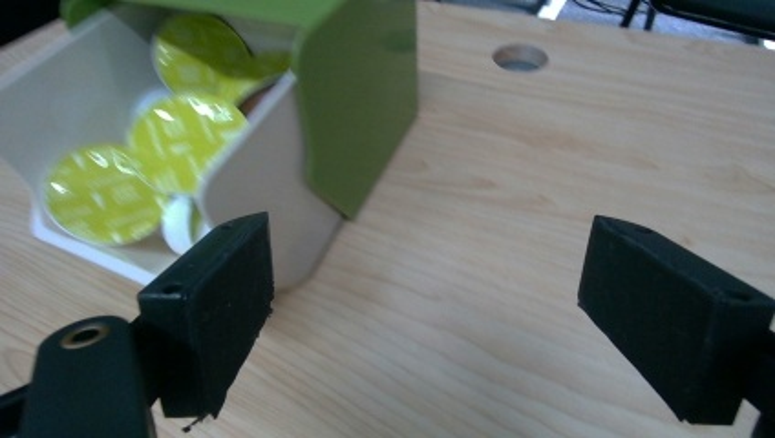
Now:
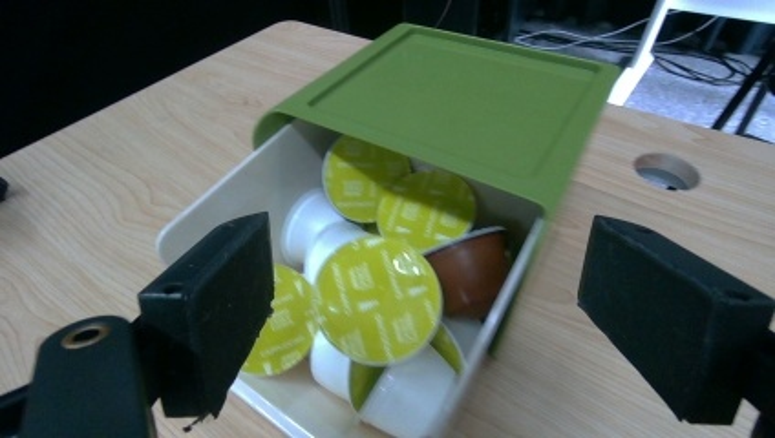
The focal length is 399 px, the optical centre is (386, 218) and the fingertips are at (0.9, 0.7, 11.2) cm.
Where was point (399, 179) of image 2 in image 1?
[237, 64]
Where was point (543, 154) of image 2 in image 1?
out of view
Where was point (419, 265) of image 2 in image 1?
[230, 113]
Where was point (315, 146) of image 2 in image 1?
[139, 33]
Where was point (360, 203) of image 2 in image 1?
[199, 88]
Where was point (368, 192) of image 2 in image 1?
[206, 77]
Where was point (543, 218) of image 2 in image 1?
[299, 35]
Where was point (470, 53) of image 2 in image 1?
out of view
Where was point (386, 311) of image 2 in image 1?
[199, 152]
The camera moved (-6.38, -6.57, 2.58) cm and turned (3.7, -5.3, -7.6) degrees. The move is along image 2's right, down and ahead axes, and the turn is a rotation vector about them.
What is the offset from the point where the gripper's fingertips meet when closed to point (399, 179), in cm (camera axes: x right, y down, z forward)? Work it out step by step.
In image 1: (237, 64)
Lens distortion: small
Corrected for the turn = (237, 64) rotated by (-3.7, 5.3, 7.6) degrees = (299, 82)
Shift in x = 299 - 399 = -100 px
Pixels from centre = 299 - 386 = -87 px
Depth = (focal length * move right - pixels from centre * move ahead) / shift = (399 * (-6.38) - (-87) * 2.58) / (-100) = (-2545.62 - (-224.46)) / (-100) = -2321.16 / (-100) = 23.2 cm
Right of the camera = (x - centre x) * depth / focal length = (399 - 386) * 23.2 / 399 = 0.8 cm
Down from the camera = (y - centre y) * depth / focal length = (179 - 218) * 23.2 / 399 = -2.3 cm
Offset = (right, down, depth) - fingertips = (0.8, -2.3, 23.2) - (0.9, 0.7, 11.2) = (-0.1, -3.0, 12.0) cm
Between the fingers? no
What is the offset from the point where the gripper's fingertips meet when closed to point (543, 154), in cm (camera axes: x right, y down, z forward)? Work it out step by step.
In image 1: out of view, so can't triangulate
Estimated depth: about 16.6 cm
Right of the camera = (x - centre x) * depth / focal length = (543 - 386) * 16.6 / 399 = 6.5 cm
Down from the camera = (y - centre y) * depth / focal length = (154 - 218) * 16.6 / 399 = -2.7 cm
Offset = (right, down, depth) - fingertips = (6.5, -2.7, 16.6) - (0.9, 0.7, 11.2) = (5.6, -3.4, 5.4) cm
Between the fingers? no
